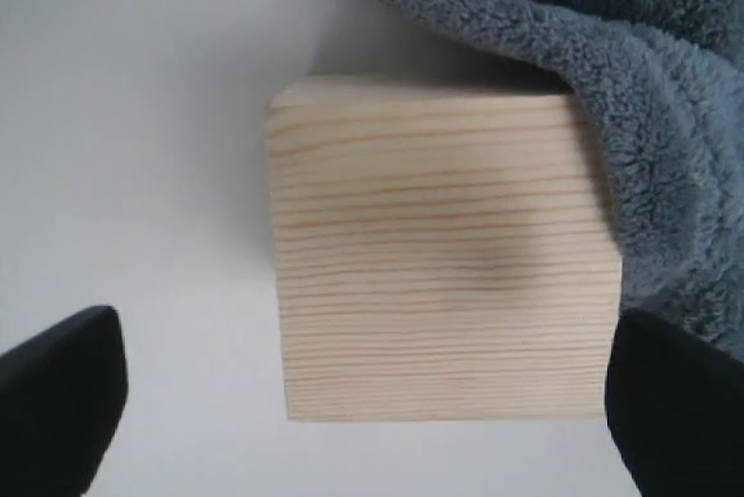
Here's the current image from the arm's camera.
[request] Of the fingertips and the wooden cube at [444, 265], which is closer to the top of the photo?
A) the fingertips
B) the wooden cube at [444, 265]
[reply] B) the wooden cube at [444, 265]
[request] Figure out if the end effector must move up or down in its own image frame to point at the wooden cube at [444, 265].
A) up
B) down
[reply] A) up
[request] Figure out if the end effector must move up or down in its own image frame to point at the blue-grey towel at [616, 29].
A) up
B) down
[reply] A) up
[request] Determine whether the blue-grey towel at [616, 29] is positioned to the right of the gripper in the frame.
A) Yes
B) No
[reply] A) Yes
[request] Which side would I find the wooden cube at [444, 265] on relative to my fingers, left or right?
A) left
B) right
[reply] B) right
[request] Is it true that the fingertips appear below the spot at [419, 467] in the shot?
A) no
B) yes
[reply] A) no
